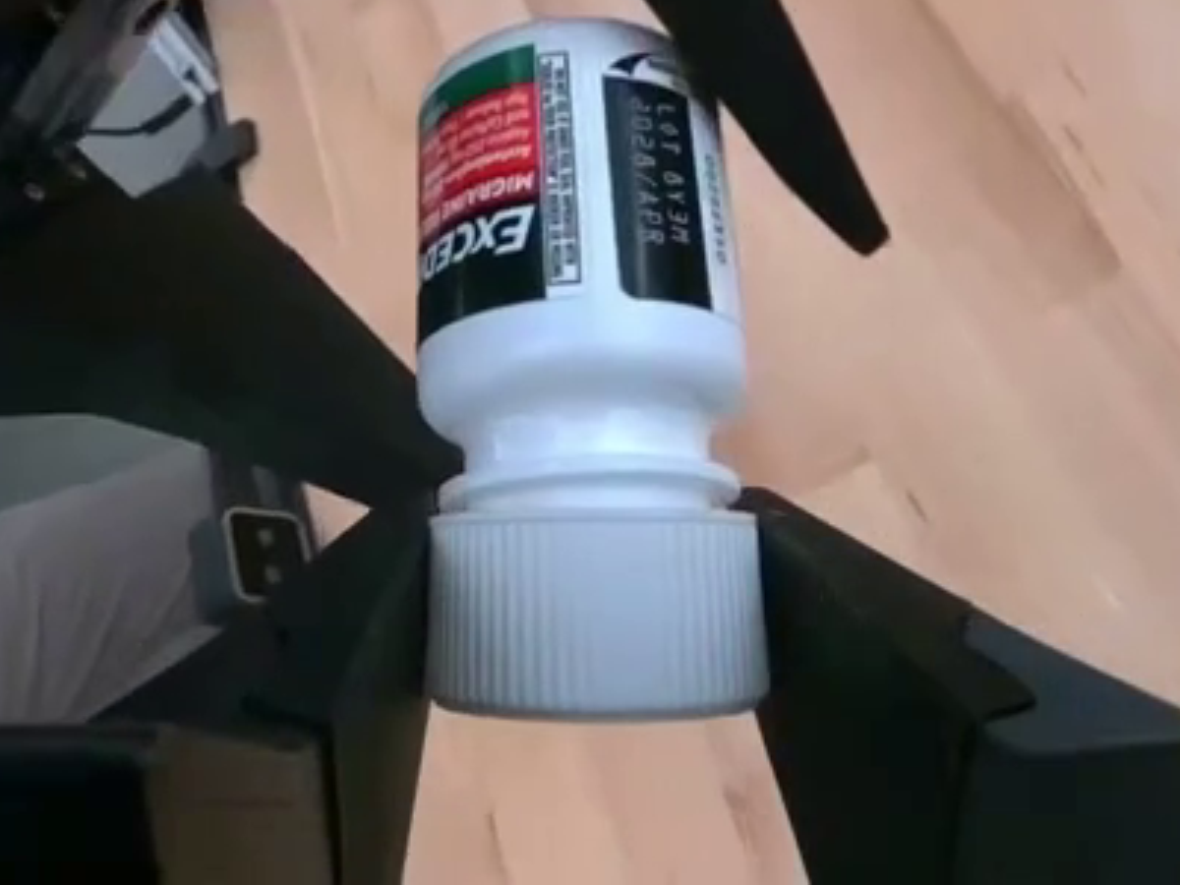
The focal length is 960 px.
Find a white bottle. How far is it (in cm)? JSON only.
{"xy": [600, 623], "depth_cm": 8.2}
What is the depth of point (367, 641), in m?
0.070
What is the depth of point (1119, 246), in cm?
29.1
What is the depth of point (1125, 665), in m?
0.264
